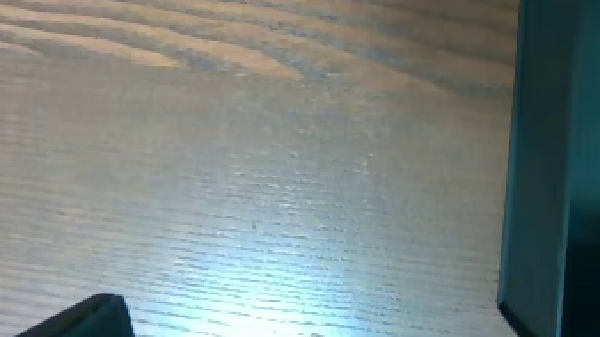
What margin of depth does the surface at x=453, y=321 have over the surface at x=568, y=57?
(a) 4.6 inches (b) 3.1 inches
Answer:
b
Find the distance between the surface at x=355, y=36 and the surface at x=453, y=75.
(a) 2.1 inches (b) 1.0 inches
Answer:
a
How far off is the surface at x=0, y=194 from the surface at x=568, y=57?
(a) 11.0 inches (b) 7.5 inches
Answer:
a
Range to the surface at x=323, y=259?
(a) 6.2 inches (b) 11.6 inches (c) 3.4 inches
Answer:
b
Can you tell how far the surface at x=355, y=36 is from the camera?
(a) 6.0 inches (b) 11.4 inches
Answer:
b
what is distance between the surface at x=323, y=259 and the surface at x=352, y=125
(a) 2.7 inches (b) 1.3 inches
Answer:
a
Quick one: depth of the surface at x=0, y=194?
(a) 24.7 inches (b) 6.3 inches (c) 12.4 inches
Answer:
c
So how far away from us is the surface at x=453, y=75 in this picture?
(a) 5.8 inches (b) 3.0 inches (c) 11.1 inches
Answer:
c
